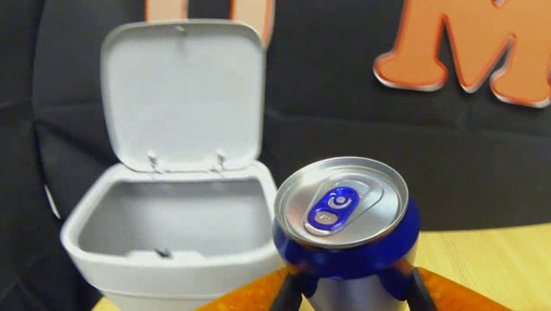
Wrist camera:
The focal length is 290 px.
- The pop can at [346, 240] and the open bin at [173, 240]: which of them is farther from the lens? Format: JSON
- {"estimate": "open bin"}
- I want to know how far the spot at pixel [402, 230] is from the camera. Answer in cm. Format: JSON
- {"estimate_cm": 9.1}
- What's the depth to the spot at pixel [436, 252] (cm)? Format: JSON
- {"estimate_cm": 50.2}
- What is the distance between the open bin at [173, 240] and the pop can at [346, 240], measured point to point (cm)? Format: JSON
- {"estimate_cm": 43.8}
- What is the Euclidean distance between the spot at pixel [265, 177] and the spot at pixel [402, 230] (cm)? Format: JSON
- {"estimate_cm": 29.2}
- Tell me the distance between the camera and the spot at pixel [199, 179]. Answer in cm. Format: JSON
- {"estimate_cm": 38.6}
